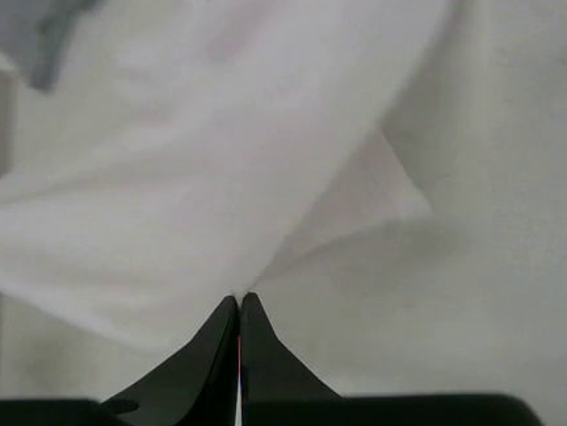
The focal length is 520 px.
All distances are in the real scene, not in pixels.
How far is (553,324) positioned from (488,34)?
129mm

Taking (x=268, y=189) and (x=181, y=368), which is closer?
(x=181, y=368)

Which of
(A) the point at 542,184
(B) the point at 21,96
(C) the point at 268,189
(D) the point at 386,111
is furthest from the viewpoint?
(B) the point at 21,96

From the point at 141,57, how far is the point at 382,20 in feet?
0.749

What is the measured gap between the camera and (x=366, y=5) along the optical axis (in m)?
0.285

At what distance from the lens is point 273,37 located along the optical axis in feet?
1.070

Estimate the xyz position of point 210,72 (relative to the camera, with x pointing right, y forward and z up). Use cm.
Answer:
(-5.1, 35.9, 9.6)

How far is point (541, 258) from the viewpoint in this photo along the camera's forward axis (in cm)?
21.4

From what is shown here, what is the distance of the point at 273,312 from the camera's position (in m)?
0.314

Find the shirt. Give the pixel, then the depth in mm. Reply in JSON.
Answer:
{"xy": [218, 142], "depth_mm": 335}

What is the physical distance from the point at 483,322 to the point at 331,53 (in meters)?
0.165

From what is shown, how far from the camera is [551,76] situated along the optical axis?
21.9 cm

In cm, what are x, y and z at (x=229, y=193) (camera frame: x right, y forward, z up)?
(-3.4, 32.3, 1.2)

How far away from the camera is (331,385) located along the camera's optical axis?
10.96 inches

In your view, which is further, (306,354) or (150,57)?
(150,57)

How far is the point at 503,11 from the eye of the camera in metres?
0.236

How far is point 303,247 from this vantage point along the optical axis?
0.299m

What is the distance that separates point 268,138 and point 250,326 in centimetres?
21.3
